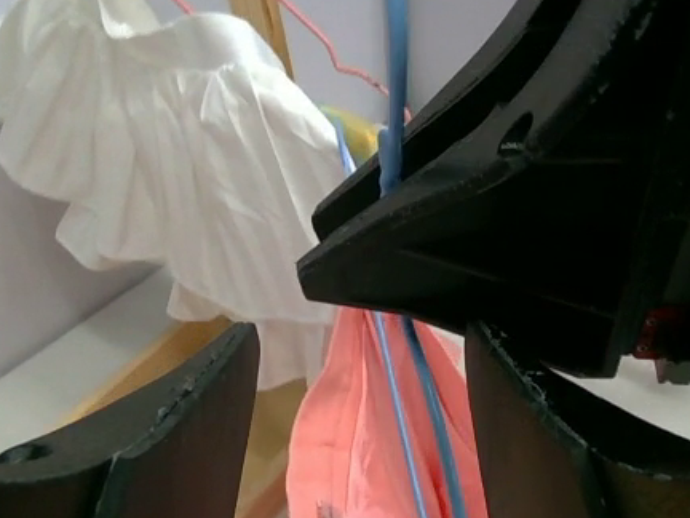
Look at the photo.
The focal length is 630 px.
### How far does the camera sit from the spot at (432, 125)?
6.1 inches

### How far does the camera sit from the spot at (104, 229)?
21.7 inches

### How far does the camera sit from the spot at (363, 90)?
42.4 inches

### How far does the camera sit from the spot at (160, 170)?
20.0 inches

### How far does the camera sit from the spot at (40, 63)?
19.6 inches

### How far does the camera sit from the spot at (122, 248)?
22.0 inches

